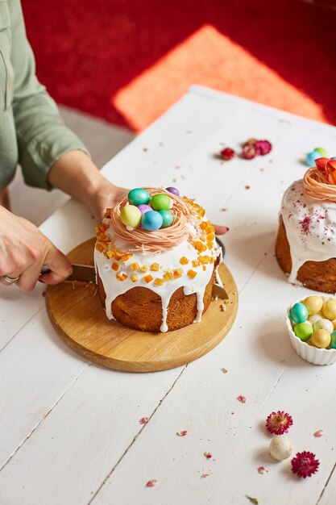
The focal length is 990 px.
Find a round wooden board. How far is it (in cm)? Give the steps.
Location: (125, 340)
Edges: (47, 311), (221, 339)
Size in pixels = sqrt((221 - 47)**2 + (339 - 311)**2) = 176 px
True size ~ 21.4 cm
Distance = focal length * true size / size in pixels = 990 * 21.4 / 176 = 120.4 cm
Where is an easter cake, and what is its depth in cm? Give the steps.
Location: (155, 260)
Edges: (155, 189), (155, 331)
Size in pixels = 331 - 189 = 142 px
True size ~ 16.8 cm
Distance = focal length * true size / size in pixels = 990 * 16.8 / 142 = 117.1 cm
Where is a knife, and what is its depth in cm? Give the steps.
Location: (91, 277)
Edges: (73, 271), (226, 294)
Size in pixels = sqrt((226 - 73)**2 + (294 - 271)**2) = 155 px
True size ~ 19.7 cm
Distance = focal length * true size / size in pixels = 990 * 19.7 / 155 = 125.8 cm
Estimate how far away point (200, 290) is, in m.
1.19
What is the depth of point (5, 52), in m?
1.39
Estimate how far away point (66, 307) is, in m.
1.24
